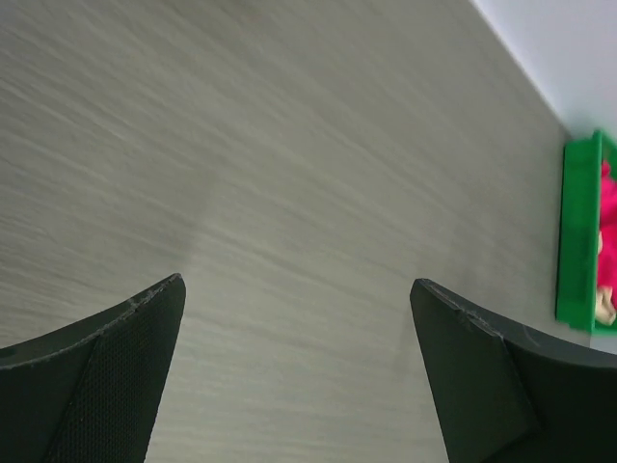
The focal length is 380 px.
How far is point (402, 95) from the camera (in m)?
0.466
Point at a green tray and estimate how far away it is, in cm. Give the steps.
Location: (583, 154)
Edge pixels: (586, 139), (586, 331)
Apparent span = 331 - 139 = 192 px
Real span ≈ 34.8 cm
Distance from the camera = focal length * real span / apparent span = 380 * 34.8 / 192 = 68.9 cm
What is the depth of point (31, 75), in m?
0.249
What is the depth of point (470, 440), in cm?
9.6
